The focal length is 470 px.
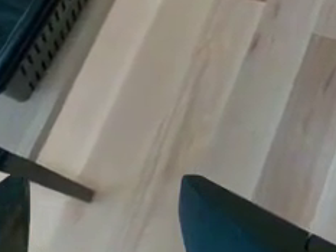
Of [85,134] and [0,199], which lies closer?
[0,199]

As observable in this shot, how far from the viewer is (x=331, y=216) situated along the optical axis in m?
0.374

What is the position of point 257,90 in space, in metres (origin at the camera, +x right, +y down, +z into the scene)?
(0.072, -0.030, 0.412)

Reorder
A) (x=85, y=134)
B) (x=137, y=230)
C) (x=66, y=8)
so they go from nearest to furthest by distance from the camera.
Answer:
(x=66, y=8)
(x=137, y=230)
(x=85, y=134)

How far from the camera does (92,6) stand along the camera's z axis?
11.05 inches

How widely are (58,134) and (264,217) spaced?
0.342 meters

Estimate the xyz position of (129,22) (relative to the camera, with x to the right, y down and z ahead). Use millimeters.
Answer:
(-38, -99, 444)

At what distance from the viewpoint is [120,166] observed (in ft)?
1.303

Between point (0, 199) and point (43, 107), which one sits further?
point (43, 107)

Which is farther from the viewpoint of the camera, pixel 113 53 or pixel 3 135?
pixel 113 53

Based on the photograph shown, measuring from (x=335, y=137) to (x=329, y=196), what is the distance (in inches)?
1.86

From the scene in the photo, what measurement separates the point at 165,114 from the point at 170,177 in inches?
2.20

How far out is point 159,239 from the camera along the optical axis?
0.375 meters

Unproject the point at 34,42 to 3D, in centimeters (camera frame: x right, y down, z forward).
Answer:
(-6.3, -3.9, 21.1)

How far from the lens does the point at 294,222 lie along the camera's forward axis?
0.375 meters

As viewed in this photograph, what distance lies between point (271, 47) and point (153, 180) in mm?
154

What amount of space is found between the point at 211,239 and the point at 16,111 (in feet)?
0.621

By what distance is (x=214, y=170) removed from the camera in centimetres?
39.1

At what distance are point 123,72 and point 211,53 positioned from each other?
7.9cm

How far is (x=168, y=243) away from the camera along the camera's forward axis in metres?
0.374

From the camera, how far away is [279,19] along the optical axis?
1.421 ft

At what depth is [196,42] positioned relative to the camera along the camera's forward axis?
0.431m

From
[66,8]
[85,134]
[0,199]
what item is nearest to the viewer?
[0,199]
